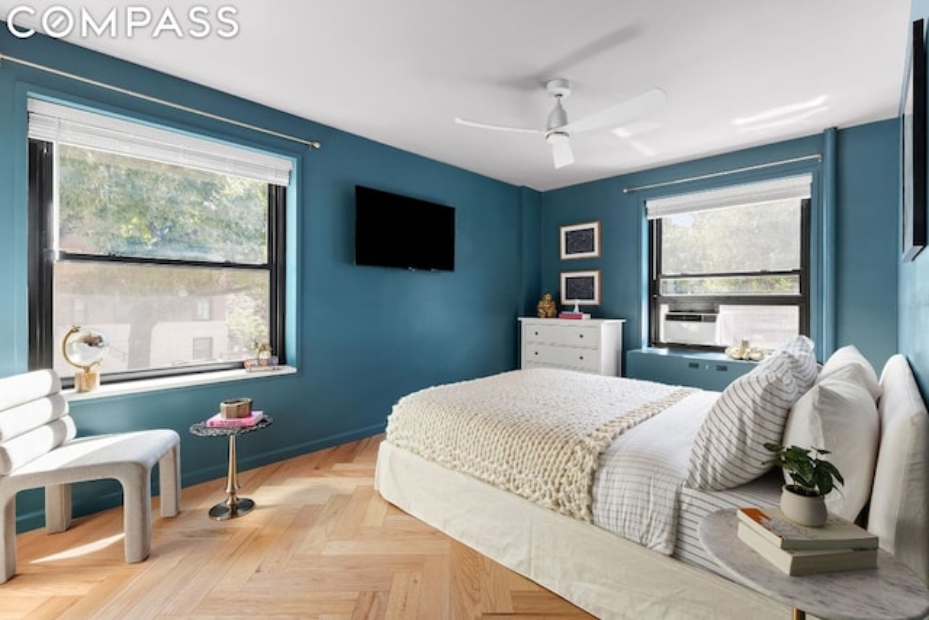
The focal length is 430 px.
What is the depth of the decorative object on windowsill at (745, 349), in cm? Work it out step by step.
Edges: (725, 349), (766, 352)
Physical span ≈ 33.3 cm
Span in pixels = √((766 − 725)² + (352 − 349)²) = 41 px
Depth = focal length × physical span / span in pixels = 430 × 33.3 / 41 = 349.2 cm
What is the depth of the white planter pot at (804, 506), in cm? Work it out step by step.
Edges: (779, 506), (826, 506)
Physical span ≈ 10.8 cm
Span in pixels = 826 − 779 = 47 px
Depth = focal length × physical span / span in pixels = 430 × 10.8 / 47 = 98.8 cm
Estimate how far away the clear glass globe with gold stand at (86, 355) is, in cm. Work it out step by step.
Edges: (81, 326), (81, 393)
Physical span ≈ 35.7 cm
Span in pixels = 393 − 326 = 67 px
Depth = focal length × physical span / span in pixels = 430 × 35.7 / 67 = 229.1 cm
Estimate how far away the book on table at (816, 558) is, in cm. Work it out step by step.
Edges: (738, 537), (877, 565)
Physical span ≈ 29.8 cm
Span in pixels = √((877 − 738)² + (565 − 537)²) = 142 px
Depth = focal length × physical span / span in pixels = 430 × 29.8 / 142 = 90.2 cm
